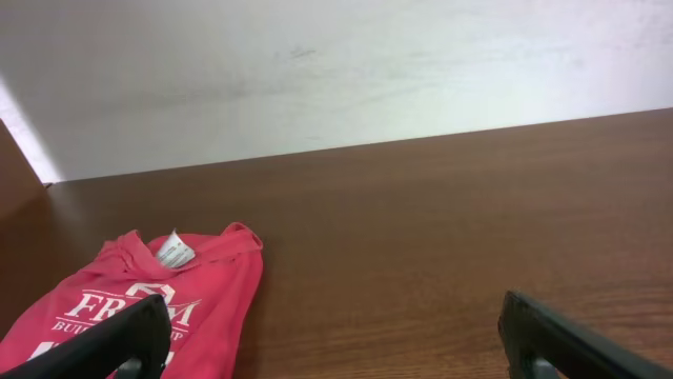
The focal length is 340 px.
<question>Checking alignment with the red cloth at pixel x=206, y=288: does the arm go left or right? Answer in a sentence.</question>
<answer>In this image, the red cloth at pixel x=206, y=288 sits on the gripper's left.</answer>
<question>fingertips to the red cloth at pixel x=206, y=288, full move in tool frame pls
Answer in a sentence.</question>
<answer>Using the gripper's own axes, the move from the fingertips to the red cloth at pixel x=206, y=288 is 11.7 cm to the left, 14.2 cm down and 16.4 cm forward.</answer>
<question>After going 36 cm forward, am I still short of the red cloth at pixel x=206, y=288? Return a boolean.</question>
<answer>False</answer>
